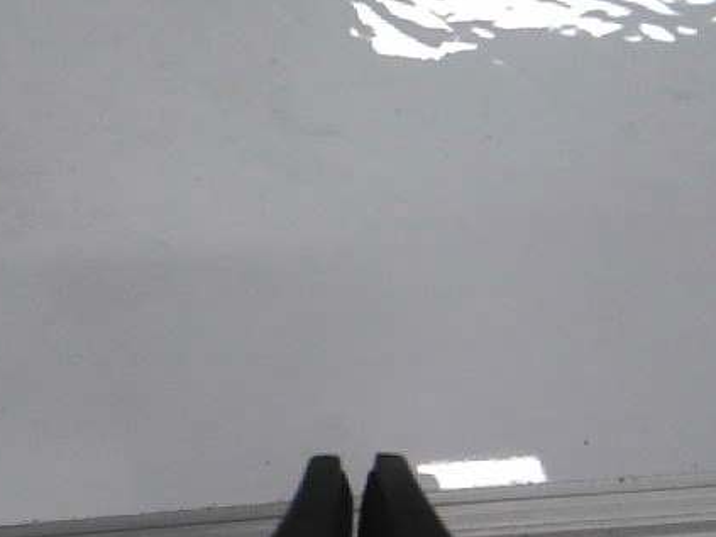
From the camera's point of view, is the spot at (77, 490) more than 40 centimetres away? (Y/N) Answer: N
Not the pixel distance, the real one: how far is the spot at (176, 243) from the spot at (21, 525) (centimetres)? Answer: 6.6 centimetres
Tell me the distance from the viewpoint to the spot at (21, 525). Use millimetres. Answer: 169 millimetres
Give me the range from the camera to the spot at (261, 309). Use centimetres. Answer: 18.4 centimetres
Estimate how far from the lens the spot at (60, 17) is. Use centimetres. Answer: 19.6 centimetres
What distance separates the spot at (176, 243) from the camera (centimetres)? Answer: 18.7 centimetres
